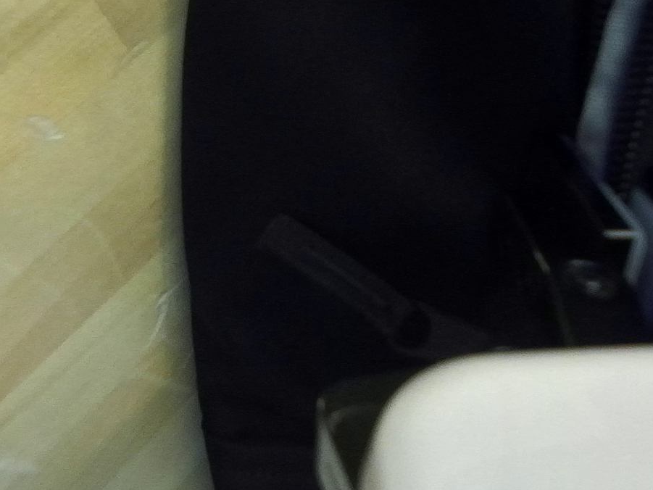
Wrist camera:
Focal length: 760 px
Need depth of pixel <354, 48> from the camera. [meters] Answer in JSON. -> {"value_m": 0.200}
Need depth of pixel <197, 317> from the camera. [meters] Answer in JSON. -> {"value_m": 0.247}
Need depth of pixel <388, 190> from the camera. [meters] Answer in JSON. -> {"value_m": 0.207}
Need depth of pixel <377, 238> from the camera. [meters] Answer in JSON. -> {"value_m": 0.212}
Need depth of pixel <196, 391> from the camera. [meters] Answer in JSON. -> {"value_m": 0.284}
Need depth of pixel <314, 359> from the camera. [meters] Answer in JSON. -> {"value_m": 0.241}
